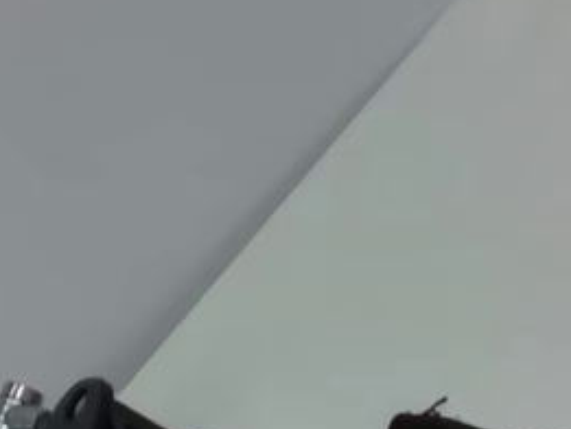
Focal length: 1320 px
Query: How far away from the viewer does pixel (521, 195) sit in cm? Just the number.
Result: 63.7
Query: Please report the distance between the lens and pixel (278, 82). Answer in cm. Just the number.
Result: 80.8
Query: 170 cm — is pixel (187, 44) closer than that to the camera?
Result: Yes.
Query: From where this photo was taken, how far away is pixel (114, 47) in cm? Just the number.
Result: 75.9
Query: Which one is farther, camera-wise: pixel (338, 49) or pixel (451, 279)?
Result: pixel (338, 49)
